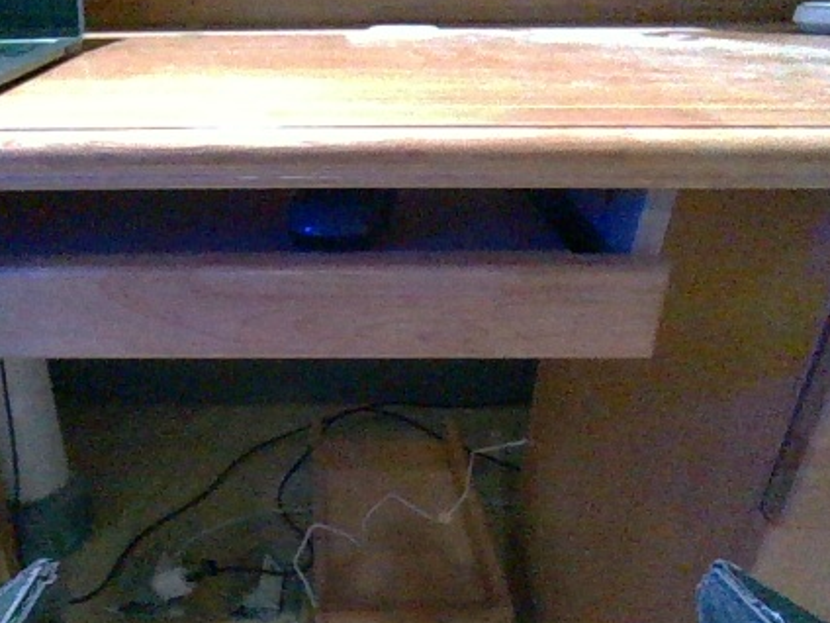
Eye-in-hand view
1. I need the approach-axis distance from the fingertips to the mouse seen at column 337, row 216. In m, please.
0.301 metres.
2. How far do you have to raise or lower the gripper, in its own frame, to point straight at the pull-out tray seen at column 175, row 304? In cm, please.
7.3 centimetres down.
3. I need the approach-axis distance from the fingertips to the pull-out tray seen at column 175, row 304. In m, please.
0.280 metres.
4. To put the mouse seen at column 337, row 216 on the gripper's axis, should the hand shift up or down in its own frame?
Down.
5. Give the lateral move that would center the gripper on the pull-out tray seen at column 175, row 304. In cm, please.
7.6 centimetres left.
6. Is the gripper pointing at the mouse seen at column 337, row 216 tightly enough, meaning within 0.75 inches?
Nope.
